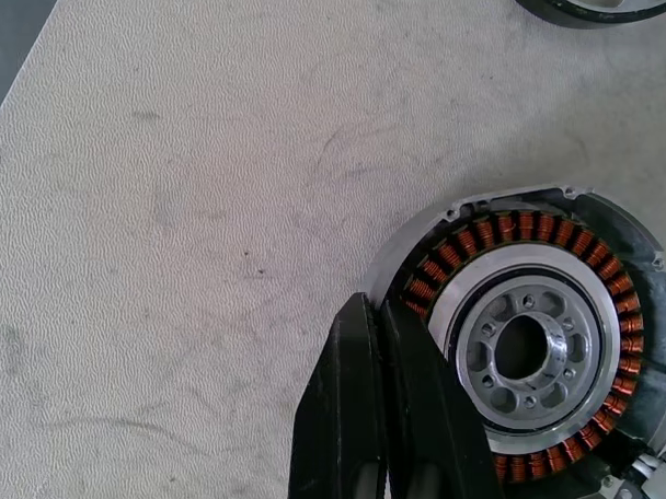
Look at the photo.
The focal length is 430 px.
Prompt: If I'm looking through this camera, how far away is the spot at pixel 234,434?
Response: 13.2 cm

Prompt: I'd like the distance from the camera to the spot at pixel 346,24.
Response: 13.5 cm

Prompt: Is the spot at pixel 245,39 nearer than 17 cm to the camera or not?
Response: yes

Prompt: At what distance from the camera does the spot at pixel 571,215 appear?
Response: 11.0 cm

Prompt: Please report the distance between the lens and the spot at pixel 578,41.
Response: 14.6 cm

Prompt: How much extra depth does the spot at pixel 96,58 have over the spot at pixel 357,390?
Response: 5.9 cm

